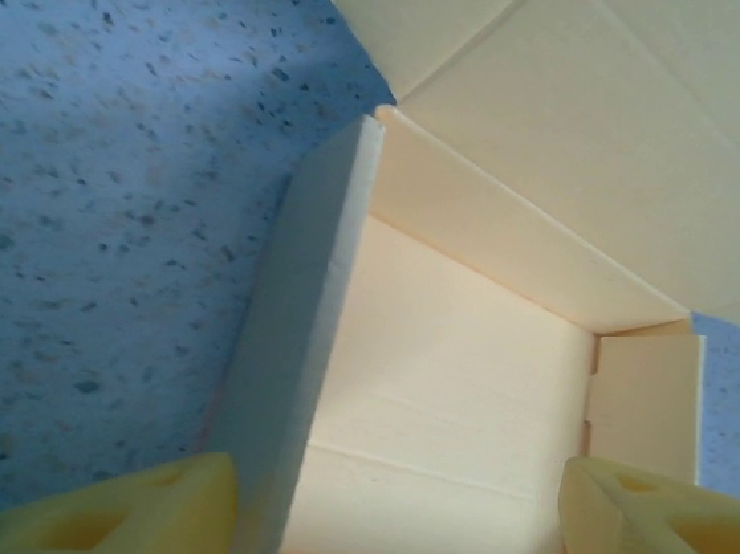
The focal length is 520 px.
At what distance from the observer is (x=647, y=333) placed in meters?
0.20

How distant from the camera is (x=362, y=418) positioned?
151 millimetres

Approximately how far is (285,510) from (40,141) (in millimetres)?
97

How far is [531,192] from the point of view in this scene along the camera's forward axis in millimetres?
136

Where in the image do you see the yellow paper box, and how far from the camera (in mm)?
[471,411], 173 mm

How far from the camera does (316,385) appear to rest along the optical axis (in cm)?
9.5

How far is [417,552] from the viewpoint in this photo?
154 mm

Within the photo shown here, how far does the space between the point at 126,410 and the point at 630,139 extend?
128 millimetres

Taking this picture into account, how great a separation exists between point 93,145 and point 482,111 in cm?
9.0

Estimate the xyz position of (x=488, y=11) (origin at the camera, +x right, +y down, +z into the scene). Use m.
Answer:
(0.021, -0.047, 0.092)

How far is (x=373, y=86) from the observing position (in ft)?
0.56

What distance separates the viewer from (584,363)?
208 millimetres

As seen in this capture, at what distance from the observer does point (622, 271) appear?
16.2 centimetres

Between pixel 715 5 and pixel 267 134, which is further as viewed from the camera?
pixel 267 134

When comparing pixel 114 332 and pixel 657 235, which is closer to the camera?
pixel 114 332

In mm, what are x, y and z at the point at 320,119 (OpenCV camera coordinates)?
(-15, -47, 157)

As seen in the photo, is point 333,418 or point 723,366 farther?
point 723,366

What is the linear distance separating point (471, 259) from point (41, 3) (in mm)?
134
